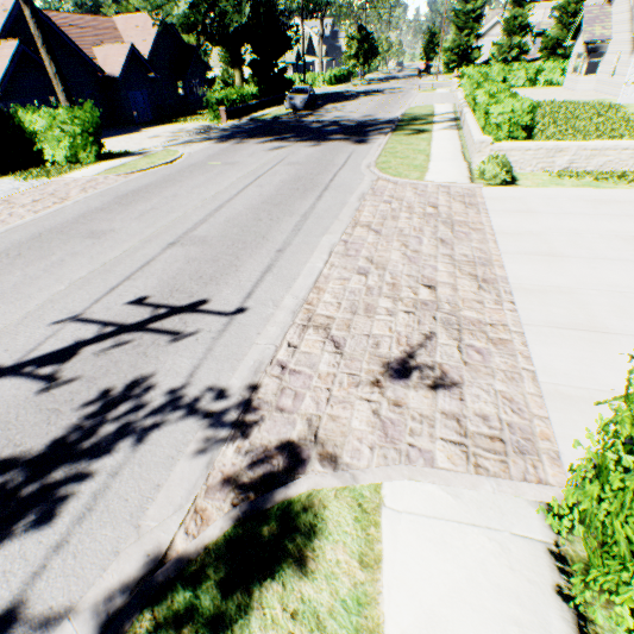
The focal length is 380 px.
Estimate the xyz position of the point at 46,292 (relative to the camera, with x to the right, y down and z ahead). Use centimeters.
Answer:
(-519, -48, 699)

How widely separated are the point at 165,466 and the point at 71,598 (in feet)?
4.02

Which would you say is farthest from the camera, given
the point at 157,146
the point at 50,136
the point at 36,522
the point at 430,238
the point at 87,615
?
the point at 157,146

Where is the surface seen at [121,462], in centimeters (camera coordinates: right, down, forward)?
(-204, 151, 380)

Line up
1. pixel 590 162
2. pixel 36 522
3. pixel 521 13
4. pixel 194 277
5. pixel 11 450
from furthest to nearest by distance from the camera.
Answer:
pixel 521 13, pixel 590 162, pixel 194 277, pixel 11 450, pixel 36 522

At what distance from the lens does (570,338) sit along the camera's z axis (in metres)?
5.40

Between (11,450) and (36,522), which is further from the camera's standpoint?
(11,450)

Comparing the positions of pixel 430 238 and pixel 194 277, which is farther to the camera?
pixel 430 238

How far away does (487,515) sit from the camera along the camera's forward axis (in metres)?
3.27

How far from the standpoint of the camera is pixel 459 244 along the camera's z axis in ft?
26.6

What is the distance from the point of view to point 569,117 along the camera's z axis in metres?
20.8

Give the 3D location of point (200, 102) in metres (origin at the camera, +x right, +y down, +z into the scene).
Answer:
(-12.26, -22.28, 39.47)

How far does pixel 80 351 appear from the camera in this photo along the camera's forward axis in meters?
5.40

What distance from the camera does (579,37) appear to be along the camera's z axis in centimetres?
3219

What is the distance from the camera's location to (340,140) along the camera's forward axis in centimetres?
1913

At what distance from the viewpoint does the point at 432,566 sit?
2928 mm

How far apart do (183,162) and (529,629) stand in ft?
60.1

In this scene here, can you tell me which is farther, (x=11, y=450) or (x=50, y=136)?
(x=50, y=136)

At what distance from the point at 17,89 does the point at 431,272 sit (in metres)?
27.2

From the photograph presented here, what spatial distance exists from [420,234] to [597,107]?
75.5ft

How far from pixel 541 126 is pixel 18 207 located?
22.2 metres

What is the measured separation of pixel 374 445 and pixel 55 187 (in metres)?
15.6

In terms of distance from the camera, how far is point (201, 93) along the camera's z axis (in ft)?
136
